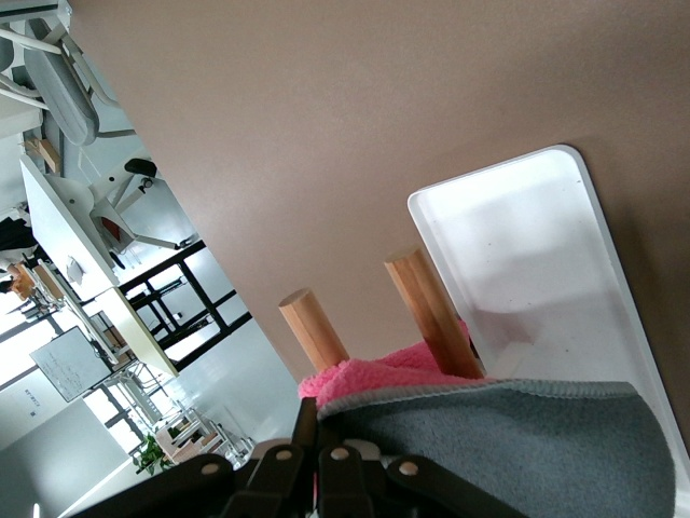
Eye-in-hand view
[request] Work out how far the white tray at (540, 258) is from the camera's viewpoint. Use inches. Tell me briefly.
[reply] The camera is separated from the white tray at (540, 258) by 8.4 inches.
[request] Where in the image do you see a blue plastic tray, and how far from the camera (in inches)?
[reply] I can't tell, because I don't see any blue plastic tray.
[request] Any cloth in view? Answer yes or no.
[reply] Yes
